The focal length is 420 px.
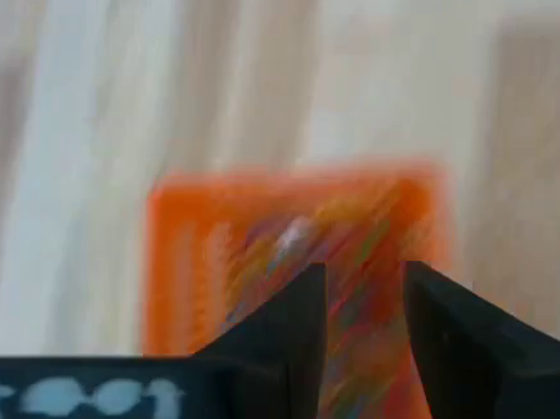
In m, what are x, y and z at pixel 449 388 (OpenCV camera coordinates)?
(0.032, 0.034, 0.074)

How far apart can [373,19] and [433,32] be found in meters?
0.03

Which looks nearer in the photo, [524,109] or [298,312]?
[298,312]

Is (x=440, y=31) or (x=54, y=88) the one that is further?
(x=54, y=88)

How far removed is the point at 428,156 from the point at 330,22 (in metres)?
0.09

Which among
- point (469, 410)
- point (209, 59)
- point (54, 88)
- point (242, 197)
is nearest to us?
point (469, 410)

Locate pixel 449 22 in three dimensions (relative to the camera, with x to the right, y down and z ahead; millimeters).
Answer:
(82, -90, 191)

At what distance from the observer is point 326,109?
8.20 inches

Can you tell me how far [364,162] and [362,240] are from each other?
0.127 feet

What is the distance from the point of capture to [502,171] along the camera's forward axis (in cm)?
17.8

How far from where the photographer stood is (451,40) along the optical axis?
19.0 cm

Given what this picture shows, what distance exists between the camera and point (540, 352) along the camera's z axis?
5.7 centimetres

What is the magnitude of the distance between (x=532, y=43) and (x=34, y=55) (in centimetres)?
28.1

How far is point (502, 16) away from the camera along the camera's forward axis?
0.18m

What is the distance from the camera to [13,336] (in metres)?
0.26

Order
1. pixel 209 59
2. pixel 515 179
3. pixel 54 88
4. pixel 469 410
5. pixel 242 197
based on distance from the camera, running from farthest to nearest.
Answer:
pixel 54 88 > pixel 209 59 > pixel 242 197 > pixel 515 179 > pixel 469 410

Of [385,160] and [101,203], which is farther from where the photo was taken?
[101,203]

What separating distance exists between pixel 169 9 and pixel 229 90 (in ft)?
0.21

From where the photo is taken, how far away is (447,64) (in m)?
0.19

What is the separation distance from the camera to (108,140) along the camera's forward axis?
24.9cm

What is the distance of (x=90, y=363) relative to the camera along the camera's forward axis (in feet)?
0.12

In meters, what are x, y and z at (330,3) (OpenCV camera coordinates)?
(0.026, -0.106, 0.212)

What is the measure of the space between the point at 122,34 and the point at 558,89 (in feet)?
0.77
